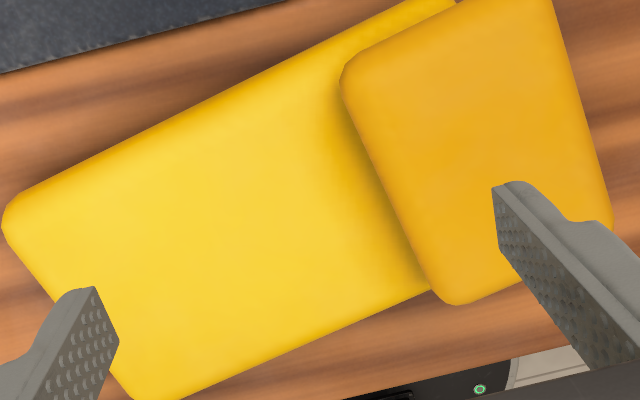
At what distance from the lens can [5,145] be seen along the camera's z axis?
0.943ft

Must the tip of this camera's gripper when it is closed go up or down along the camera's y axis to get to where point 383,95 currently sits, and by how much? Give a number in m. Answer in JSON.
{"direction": "up", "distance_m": 0.059}

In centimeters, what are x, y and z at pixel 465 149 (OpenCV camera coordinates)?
(5.9, -2.1, 23.8)

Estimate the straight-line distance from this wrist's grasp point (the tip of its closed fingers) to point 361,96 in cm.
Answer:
9.0

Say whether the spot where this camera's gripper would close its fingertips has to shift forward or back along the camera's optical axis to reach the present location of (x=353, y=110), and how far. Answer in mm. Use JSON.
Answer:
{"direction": "forward", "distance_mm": 72}

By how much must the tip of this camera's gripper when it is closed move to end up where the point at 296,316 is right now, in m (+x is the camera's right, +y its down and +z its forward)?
(-0.006, 0.041, 0.133)

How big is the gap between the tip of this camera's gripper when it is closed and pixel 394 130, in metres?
0.09

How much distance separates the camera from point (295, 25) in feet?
0.90

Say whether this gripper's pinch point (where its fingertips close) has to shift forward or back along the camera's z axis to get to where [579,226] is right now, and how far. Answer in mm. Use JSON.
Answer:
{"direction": "back", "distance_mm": 35}

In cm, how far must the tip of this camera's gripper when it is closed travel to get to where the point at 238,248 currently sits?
12.1

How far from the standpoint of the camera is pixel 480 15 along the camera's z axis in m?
0.22

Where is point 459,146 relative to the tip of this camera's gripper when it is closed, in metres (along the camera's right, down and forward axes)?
(0.062, -0.040, 0.074)

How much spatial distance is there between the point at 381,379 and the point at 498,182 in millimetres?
169

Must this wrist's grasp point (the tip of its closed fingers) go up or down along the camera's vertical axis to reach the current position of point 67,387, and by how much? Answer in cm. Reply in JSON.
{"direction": "down", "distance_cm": 2.4}

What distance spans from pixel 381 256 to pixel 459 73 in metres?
0.10

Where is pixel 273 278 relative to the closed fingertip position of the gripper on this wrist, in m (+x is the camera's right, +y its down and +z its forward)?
(-0.017, 0.020, 0.124)

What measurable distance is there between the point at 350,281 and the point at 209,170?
0.09 m

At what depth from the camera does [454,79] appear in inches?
8.93

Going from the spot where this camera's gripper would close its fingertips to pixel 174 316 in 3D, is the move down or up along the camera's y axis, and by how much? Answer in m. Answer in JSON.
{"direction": "down", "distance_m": 0.040}

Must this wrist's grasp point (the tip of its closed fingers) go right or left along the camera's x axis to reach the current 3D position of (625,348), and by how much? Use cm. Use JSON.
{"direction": "right", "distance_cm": 5.6}
